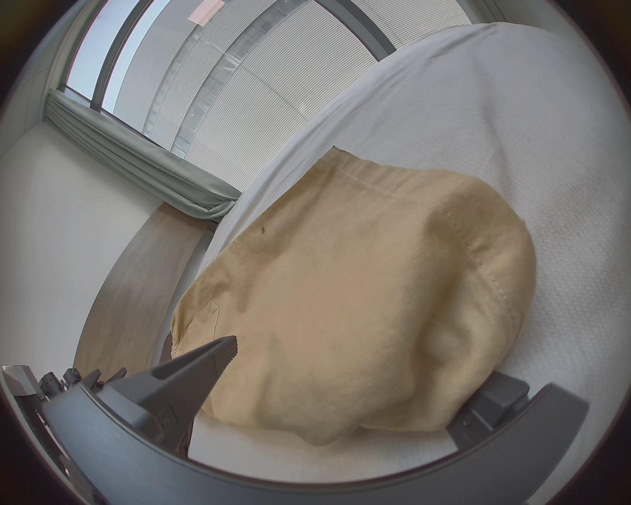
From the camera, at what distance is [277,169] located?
1.532ft

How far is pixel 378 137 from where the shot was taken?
16.4 centimetres

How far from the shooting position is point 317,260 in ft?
0.431

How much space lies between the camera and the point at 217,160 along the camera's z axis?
987 millimetres

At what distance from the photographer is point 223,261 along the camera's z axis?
22.5cm

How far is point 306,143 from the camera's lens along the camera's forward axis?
16.35 inches

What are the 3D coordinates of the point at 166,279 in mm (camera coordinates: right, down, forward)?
(-858, 154, 783)

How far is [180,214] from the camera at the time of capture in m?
1.021

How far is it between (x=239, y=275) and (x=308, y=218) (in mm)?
116

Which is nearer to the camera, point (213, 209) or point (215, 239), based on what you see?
point (215, 239)

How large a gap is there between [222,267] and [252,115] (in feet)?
3.479

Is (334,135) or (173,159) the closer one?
(334,135)

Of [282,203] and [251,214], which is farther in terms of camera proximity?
[251,214]

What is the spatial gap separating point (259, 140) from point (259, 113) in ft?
0.561

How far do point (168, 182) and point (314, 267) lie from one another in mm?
1321

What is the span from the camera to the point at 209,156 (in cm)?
95.4

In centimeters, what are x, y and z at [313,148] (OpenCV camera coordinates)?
(-0.3, -21.9, 32.5)

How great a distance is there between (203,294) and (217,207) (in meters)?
1.062

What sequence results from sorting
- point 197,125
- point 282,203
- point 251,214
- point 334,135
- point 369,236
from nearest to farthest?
1. point 369,236
2. point 282,203
3. point 334,135
4. point 251,214
5. point 197,125

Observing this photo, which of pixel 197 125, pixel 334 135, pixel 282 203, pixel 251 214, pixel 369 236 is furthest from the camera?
pixel 197 125

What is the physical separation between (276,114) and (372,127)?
3.176ft

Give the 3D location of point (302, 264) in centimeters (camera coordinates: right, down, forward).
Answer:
(-1.1, 1.0, 14.4)

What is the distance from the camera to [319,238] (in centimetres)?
14.6
